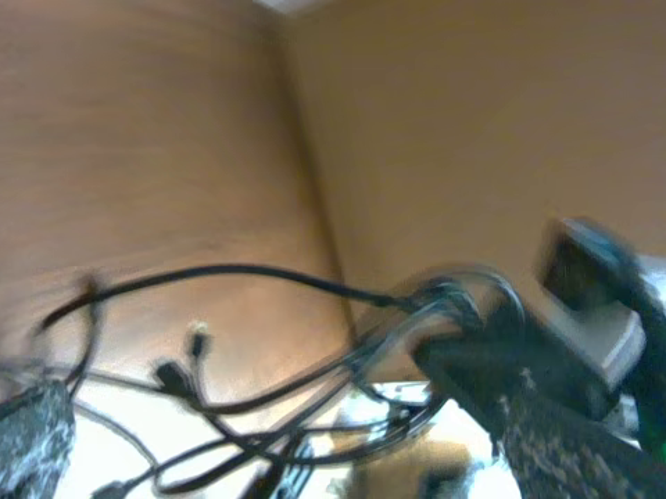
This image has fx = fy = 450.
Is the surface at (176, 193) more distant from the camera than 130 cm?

No

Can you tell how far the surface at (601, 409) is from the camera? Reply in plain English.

From the lens, the surface at (601, 409) is about 25.3 cm away.

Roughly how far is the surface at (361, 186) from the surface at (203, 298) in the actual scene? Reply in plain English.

The surface at (361, 186) and the surface at (203, 298) sit about 51.3 cm from each other.

